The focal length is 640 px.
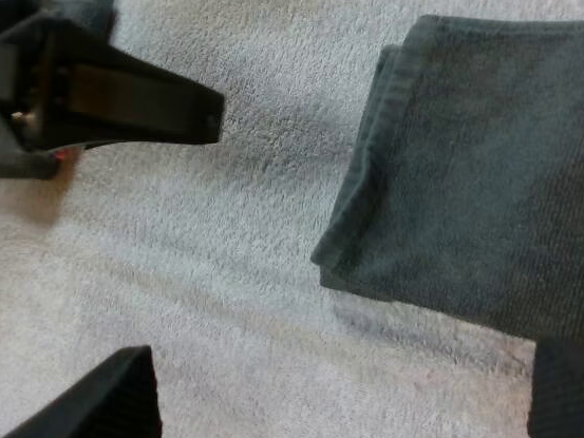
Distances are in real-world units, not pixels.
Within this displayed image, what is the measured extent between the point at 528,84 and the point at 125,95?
0.660 ft

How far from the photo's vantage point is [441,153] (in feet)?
1.136

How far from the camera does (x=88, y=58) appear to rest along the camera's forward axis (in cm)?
26.1

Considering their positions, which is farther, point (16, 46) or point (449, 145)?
point (449, 145)

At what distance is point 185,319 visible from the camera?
0.420 meters

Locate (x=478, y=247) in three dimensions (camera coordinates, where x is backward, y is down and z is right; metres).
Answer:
(-0.320, 0.014, 0.093)

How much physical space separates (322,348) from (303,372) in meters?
0.018

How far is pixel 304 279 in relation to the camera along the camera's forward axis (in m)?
0.383

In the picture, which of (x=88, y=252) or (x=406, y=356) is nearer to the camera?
(x=406, y=356)

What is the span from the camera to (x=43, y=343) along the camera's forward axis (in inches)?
18.85

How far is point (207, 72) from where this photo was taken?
1.545 feet

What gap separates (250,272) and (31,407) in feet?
0.660

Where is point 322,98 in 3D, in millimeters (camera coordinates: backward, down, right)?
(-413, -77, 20)

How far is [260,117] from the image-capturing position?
0.435 m

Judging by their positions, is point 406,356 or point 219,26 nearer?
point 406,356

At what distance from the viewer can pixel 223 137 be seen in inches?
17.58

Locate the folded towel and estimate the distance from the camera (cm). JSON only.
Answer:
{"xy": [491, 167], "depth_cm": 32.9}

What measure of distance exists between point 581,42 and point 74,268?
368 millimetres
